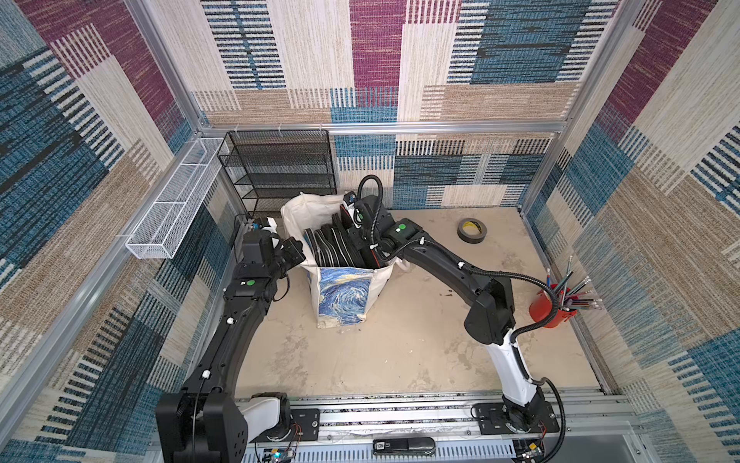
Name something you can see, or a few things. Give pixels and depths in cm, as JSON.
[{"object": "white canvas starry night bag", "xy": [340, 297], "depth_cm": 81.6}, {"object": "black wire mesh shelf", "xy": [268, 168], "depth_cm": 110.2}, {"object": "black corrugated cable conduit", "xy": [360, 190], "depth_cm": 74.4}, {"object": "white wire mesh basket", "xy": [159, 234], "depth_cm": 71.5}]
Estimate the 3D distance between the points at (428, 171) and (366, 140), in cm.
27.1
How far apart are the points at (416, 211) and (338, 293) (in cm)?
59.2
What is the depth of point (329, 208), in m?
0.932
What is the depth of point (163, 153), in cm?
80.1
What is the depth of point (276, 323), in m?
0.930
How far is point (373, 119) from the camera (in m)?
0.957
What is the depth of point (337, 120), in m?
0.954
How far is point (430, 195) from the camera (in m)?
1.218
